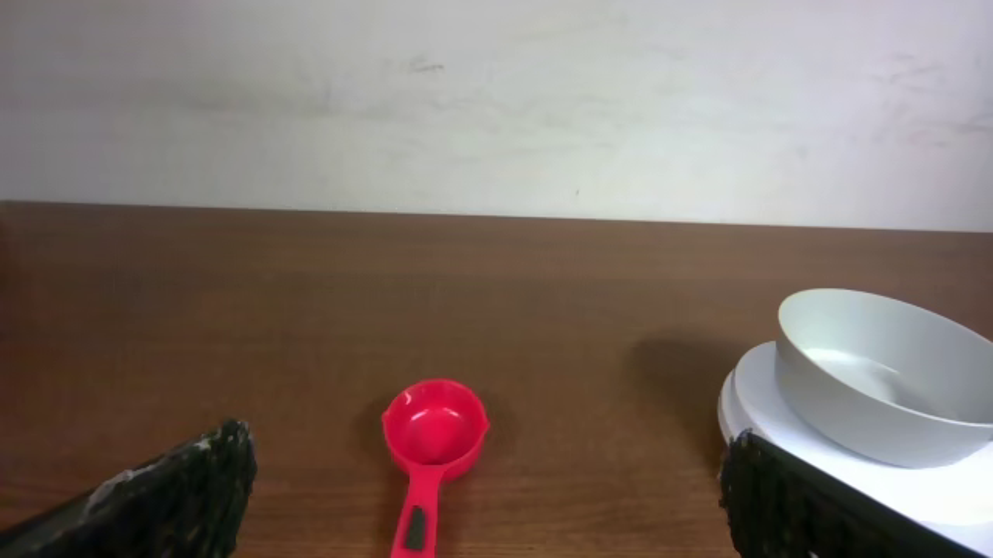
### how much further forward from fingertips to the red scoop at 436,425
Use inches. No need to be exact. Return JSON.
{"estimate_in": 6}

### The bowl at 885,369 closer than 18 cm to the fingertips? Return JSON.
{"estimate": false}

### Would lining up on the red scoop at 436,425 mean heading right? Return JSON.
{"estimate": false}

